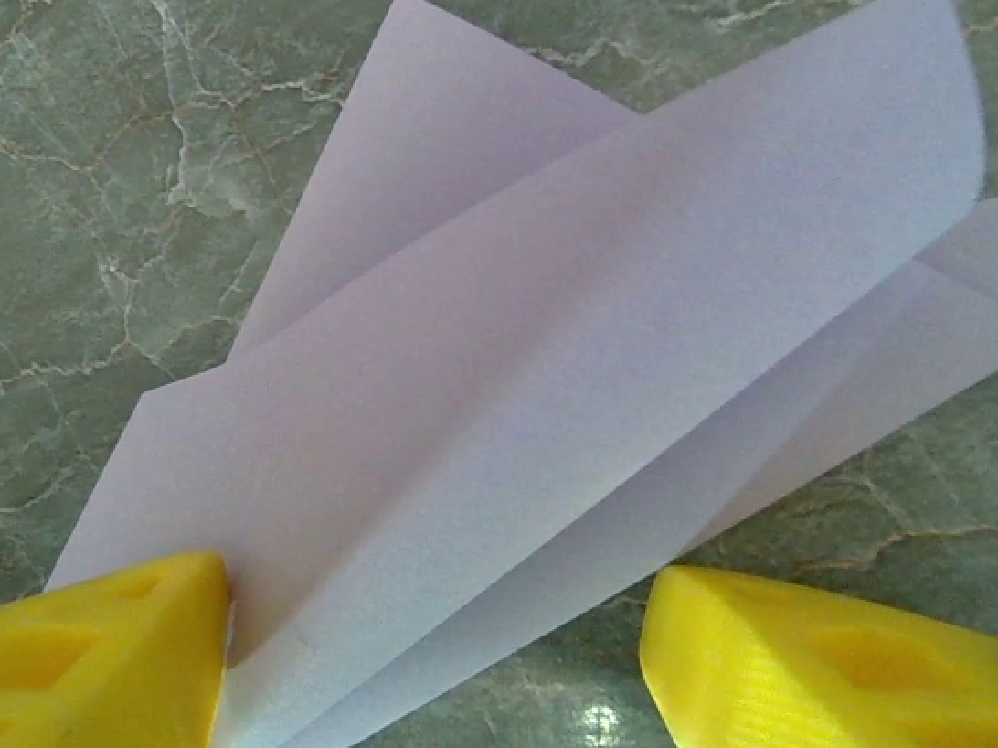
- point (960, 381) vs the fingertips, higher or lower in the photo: higher
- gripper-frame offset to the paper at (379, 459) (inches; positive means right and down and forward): -0.4, -0.6, 0.3
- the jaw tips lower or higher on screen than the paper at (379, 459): lower
